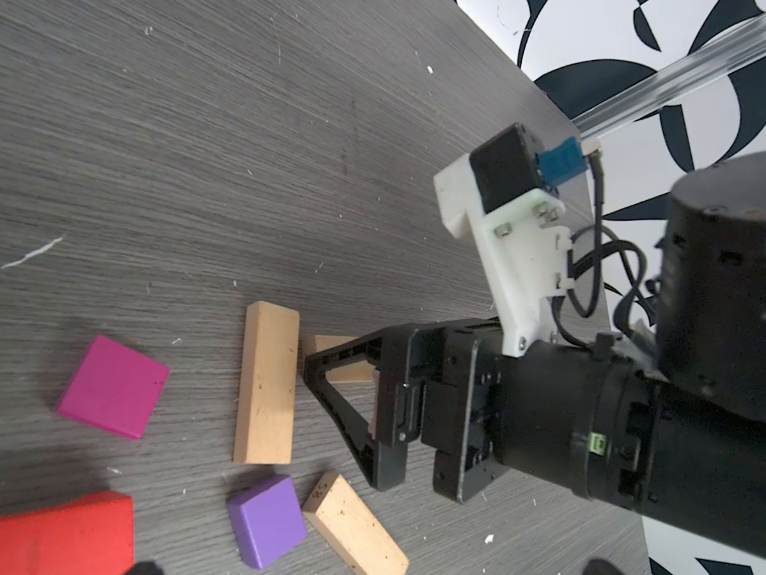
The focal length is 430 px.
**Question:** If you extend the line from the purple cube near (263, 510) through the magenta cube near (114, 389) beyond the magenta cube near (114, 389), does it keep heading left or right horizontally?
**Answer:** left

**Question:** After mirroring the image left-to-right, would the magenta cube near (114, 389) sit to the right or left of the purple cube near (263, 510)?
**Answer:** right

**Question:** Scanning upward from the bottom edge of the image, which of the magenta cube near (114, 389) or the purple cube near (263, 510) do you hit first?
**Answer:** the purple cube

